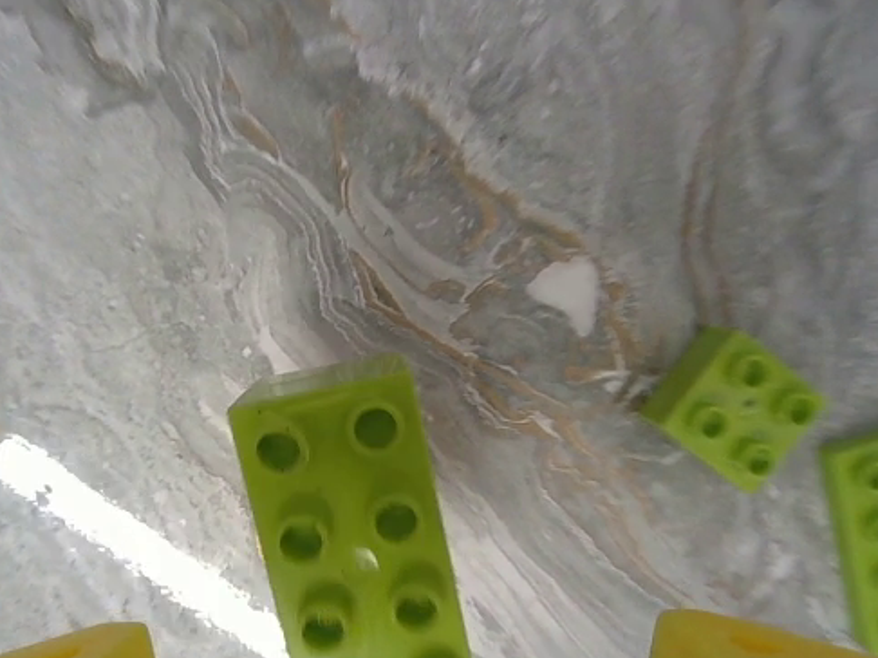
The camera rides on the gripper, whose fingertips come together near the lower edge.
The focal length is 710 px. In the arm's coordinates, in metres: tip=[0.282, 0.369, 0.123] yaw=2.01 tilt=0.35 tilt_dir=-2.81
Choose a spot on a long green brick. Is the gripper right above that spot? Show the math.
Long green brick: pixel (353, 545)
Spot straight below the gripper: (395, 576)
Gap right in the picture ≈ -0.007 m
Gap up in the picture ≈ 0.007 m
Picture right, in the arm's axes = (cos(yaw), sin(yaw)) = (cos(2.01), sin(2.01)) = (-0.425, 0.905)
Picture up, in the arm's axes = (-sin(yaw), cos(yaw)) = (-0.905, -0.425)
Move = gap right × picture right + gap up × picture up = -0.007 × (-0.425, 0.905) + 0.007 × (-0.905, -0.425) = (-0.003, -0.009) m
New position = tip + move = (0.282, 0.369) + (-0.003, -0.009) = (0.279, 0.360) m
Length of the move = √((-0.003)² + (-0.009)²) = 0.009 m
Lined up (within 0.02 m)? 0.009 < 0.02, so yes
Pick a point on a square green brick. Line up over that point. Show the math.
Square green brick: pixel (732, 405)
Spot straight below the gripper: (395, 576)
Gap right in the picture ≈ 0.089 m
Gap up in the picture ≈ 0.020 m
Picture right, in the arm's axes = (cos(yaw), sin(yaw)) = (cos(2.01), sin(2.01)) = (-0.425, 0.905)
Picture up, in the arm's axes = (-sin(yaw), cos(yaw)) = (-0.905, -0.425)
Move = gap right × picture right + gap up × picture up = 0.089 × (-0.425, 0.905) + 0.020 × (-0.905, -0.425) = (-0.056, 0.072) m
New position = tip + move = (0.282, 0.369) + (-0.056, 0.072) = (0.226, 0.441) m
Length of the move = √((-0.056)² + 0.072²) = 0.091 m
Lined up before the move (within 0.02 m)? 0.091 ≥ 0.02, so no
